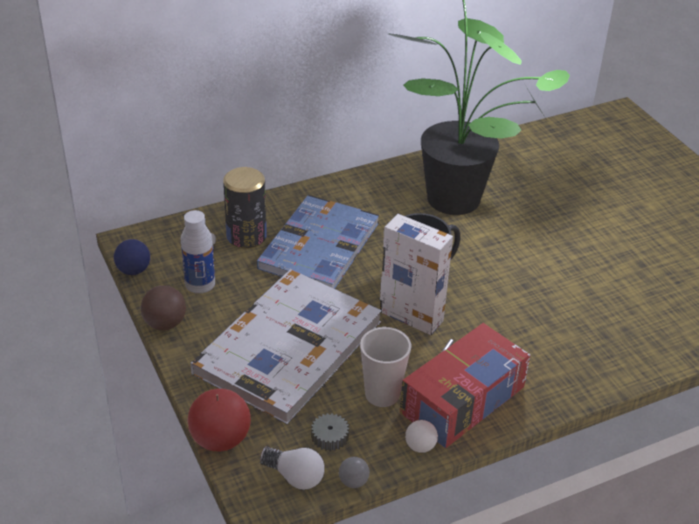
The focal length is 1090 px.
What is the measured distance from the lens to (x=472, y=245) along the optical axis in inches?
71.00

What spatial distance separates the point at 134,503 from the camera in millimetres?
2444

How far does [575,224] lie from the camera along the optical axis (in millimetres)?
1854

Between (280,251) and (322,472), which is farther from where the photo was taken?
(280,251)

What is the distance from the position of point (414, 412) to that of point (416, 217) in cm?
33.7

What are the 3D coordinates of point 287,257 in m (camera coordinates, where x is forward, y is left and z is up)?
(1.743, 0.098, 0.008)

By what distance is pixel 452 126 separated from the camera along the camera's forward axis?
1.858 metres

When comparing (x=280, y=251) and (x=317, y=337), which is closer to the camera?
(x=317, y=337)

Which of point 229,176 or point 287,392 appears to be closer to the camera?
point 287,392

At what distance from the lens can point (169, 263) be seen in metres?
1.751

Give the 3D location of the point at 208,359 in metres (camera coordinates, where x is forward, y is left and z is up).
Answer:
(1.558, 0.201, -0.139)

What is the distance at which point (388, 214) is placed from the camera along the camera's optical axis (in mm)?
1861

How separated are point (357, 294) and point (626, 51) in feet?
8.999

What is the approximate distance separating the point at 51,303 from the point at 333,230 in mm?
1433

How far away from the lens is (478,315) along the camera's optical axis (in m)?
1.676

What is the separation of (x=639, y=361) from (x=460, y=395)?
31.9cm

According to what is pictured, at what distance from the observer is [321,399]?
1.538 metres
